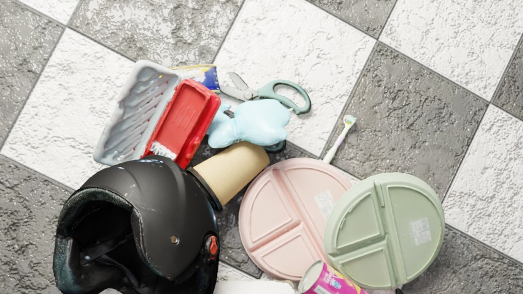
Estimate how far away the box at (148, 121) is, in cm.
95.9
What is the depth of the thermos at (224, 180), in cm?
100.3
